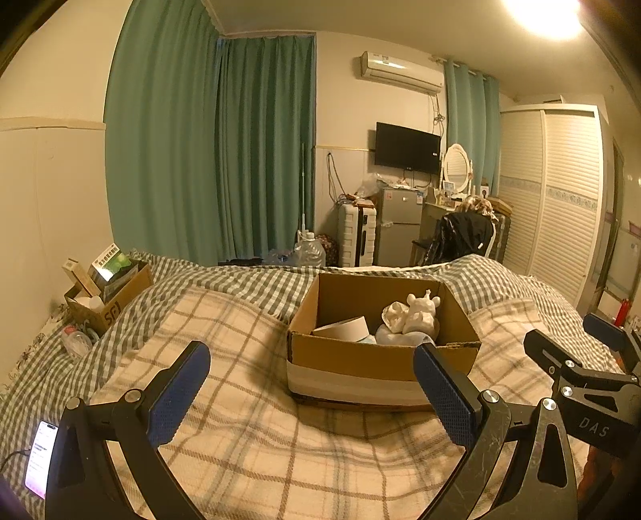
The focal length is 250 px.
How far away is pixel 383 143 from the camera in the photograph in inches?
81.21

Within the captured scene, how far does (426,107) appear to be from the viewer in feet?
6.458

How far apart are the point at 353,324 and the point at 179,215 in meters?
1.442

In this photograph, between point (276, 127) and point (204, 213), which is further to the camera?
point (276, 127)

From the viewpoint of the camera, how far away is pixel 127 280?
1.434 ft

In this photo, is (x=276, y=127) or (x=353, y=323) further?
(x=276, y=127)

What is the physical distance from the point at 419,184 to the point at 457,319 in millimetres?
2378

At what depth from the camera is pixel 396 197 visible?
195.3cm

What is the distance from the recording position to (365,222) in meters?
1.961

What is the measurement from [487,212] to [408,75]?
1.589 m

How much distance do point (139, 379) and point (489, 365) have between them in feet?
1.491

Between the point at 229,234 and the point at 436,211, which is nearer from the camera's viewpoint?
the point at 436,211

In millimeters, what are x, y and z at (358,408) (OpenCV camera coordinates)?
(58, 167, 269)

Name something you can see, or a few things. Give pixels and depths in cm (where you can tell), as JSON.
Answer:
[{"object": "plaid blanket", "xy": [248, 439], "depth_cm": 18.3}, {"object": "open cardboard box", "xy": [380, 362], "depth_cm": 23.5}, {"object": "plastic bottle", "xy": [76, 340]}, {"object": "wardrobe", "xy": [553, 199]}, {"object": "lit phone", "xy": [39, 456]}, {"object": "fridge", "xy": [397, 224], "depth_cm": 202.5}]

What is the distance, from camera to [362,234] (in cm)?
200.3

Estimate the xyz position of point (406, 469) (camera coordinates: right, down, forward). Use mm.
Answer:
(100, 205, 182)

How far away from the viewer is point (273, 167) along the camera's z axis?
2.172m

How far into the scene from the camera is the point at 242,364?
28.3 centimetres
